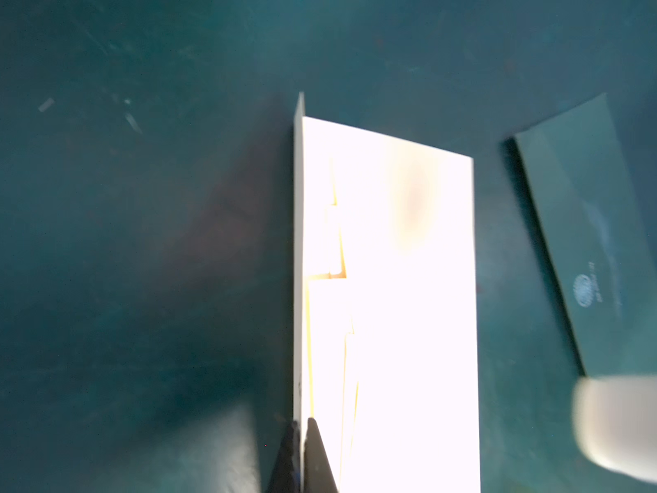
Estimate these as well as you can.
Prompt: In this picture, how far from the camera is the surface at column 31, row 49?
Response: 94 millimeters.

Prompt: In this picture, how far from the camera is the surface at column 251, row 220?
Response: 121 millimeters.

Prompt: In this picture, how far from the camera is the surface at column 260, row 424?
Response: 117 millimeters.

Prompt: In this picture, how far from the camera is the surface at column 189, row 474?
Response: 104 millimeters.

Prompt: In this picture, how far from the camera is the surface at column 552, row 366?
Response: 192 millimeters.

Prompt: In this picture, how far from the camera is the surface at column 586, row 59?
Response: 223 millimeters.

